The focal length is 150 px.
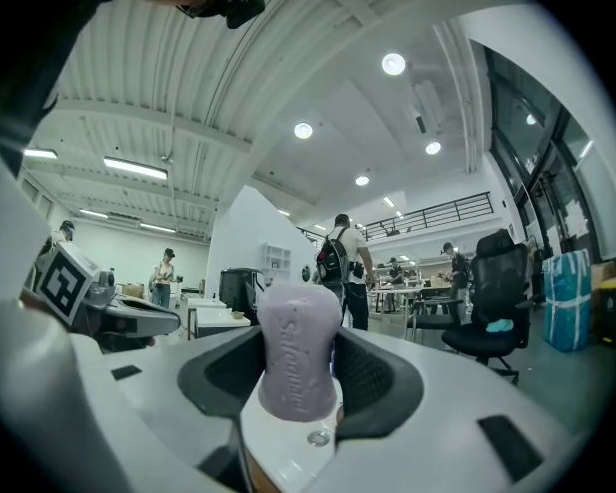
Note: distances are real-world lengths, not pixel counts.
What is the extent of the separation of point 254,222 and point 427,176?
5.914 m

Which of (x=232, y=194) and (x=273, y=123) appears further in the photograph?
(x=232, y=194)

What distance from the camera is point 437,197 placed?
165.53 inches

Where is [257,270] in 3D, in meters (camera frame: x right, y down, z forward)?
(-0.893, 0.425, 2.566)

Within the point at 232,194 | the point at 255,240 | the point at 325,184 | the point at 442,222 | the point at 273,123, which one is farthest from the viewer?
the point at 325,184

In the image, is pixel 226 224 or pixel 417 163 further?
pixel 417 163

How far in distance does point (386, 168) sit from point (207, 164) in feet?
19.292

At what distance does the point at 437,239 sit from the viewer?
4.003 metres

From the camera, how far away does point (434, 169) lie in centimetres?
411.6

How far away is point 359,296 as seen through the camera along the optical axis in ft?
4.292

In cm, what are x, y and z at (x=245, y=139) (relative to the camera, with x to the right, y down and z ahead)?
(-76.0, -133.2, 156.6)

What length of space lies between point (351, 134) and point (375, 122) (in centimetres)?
79.0

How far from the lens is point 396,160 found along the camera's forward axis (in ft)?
15.340

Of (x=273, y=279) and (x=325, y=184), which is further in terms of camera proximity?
(x=325, y=184)

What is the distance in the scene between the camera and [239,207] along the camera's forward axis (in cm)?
315.2

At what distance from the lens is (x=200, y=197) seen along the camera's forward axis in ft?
8.497

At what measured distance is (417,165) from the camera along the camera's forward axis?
4477 mm

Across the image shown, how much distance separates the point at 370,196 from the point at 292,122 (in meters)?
5.654

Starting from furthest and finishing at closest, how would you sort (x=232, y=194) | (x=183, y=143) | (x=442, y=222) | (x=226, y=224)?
(x=442, y=222), (x=226, y=224), (x=232, y=194), (x=183, y=143)

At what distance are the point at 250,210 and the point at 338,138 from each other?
11.338ft

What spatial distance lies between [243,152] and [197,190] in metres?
1.537

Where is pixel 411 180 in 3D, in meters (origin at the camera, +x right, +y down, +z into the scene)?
(3.822, -2.449, 4.750)

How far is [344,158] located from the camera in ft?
15.858
